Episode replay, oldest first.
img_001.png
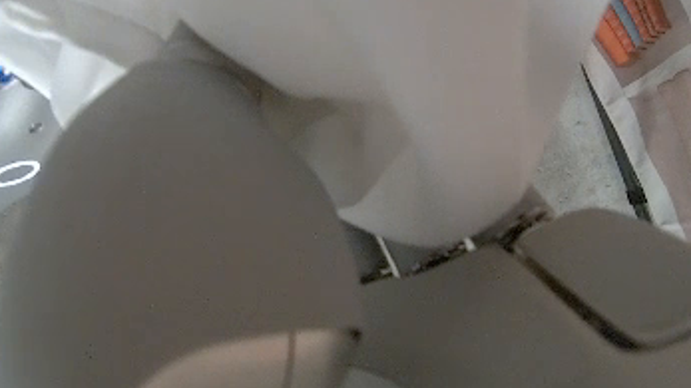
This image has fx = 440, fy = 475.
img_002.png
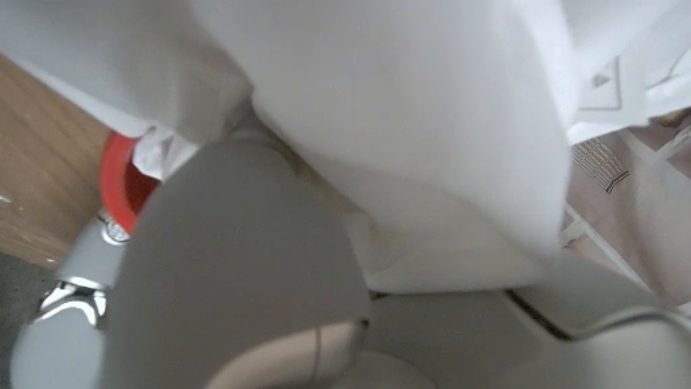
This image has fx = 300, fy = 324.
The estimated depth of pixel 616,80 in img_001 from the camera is 0.777 m.
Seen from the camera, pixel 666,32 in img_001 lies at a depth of 0.663 m.
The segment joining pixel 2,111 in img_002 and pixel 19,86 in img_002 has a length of 0.014 m.
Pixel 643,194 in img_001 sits 0.796 m from the camera.
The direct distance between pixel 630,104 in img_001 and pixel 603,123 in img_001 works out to 0.071 m.
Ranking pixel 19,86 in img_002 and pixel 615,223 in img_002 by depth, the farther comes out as pixel 615,223 in img_002.
